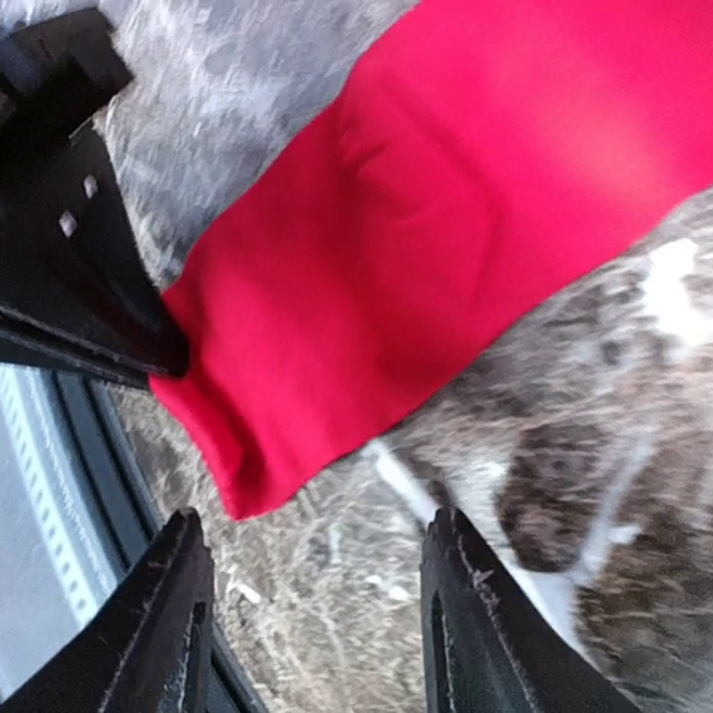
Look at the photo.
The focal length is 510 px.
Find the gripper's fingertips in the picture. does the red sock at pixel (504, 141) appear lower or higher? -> Higher
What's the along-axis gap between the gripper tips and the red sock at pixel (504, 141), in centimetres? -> 5.7 cm
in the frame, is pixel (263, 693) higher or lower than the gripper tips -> Lower
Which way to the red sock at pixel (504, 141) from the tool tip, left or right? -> Right
